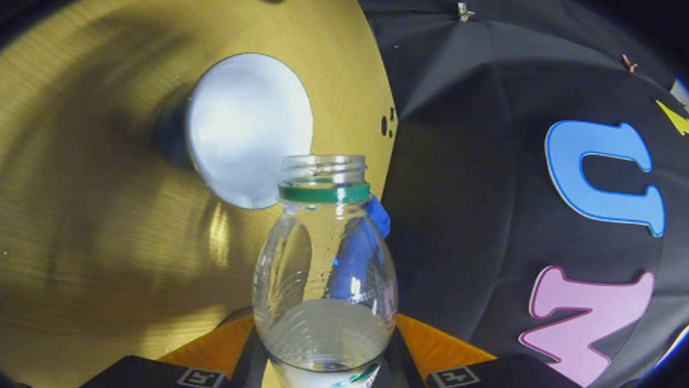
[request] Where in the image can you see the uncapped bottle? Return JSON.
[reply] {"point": [325, 279]}
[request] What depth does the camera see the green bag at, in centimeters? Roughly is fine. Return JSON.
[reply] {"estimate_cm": null}
